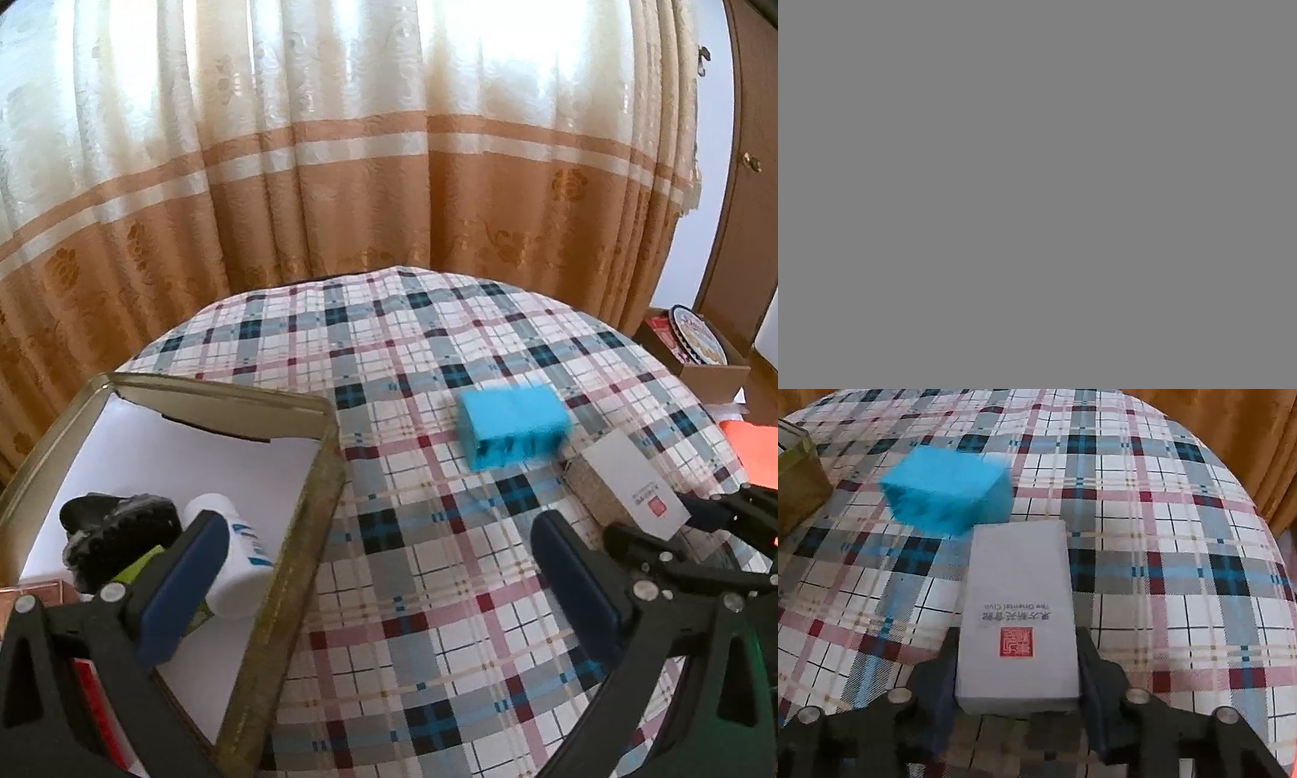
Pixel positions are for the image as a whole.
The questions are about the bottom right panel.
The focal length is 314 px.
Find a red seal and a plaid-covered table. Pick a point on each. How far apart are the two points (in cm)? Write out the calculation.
Red seal: pixel (1017, 642), depth ≈ 10.1 cm
Plaid-covered table: pixel (1165, 520), depth ≈ 15.7 cm
Difference in the image plane ≈ 9.5 cm
Depth difference = 15.7 - 10.1 = 5.6 cm
Total distance = √(difference in the image plane² + depth difference²) = √(9.5² + 5.6²) = 11.0 cm
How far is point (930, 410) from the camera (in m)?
0.269
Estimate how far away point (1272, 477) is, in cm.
46.8
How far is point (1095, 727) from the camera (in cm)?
7.3
